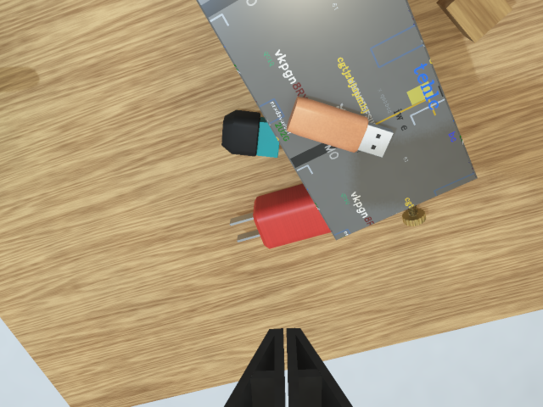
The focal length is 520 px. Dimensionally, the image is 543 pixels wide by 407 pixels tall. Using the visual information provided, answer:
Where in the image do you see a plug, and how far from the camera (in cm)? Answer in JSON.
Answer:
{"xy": [338, 127], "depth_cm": 21.3}

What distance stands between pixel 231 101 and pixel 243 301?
14.6 centimetres

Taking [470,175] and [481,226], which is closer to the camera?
[470,175]

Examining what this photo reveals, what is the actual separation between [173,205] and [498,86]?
8.11 inches

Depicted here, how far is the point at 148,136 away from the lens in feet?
1.008

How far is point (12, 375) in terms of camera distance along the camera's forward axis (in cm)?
40.8

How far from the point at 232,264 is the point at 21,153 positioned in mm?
148

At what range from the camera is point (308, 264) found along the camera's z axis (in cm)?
35.0

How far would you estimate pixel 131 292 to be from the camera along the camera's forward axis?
36.5 cm

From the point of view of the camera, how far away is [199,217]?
334mm

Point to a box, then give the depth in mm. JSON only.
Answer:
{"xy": [355, 77], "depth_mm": 211}

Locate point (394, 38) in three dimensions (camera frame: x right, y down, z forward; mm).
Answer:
(49, -65, 203)

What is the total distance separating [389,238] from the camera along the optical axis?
338mm

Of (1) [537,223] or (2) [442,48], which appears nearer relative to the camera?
(2) [442,48]

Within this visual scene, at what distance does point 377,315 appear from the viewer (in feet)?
1.216

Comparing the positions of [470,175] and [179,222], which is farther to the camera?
[179,222]

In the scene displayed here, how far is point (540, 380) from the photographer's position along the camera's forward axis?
401 millimetres

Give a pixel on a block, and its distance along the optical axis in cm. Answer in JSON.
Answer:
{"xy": [474, 15], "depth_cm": 25.2}

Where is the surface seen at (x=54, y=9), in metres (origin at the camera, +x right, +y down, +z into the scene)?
(-0.114, -0.102, 0.274)

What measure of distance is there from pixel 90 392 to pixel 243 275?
0.171 metres

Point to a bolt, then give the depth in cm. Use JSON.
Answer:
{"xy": [413, 216], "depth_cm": 31.8}
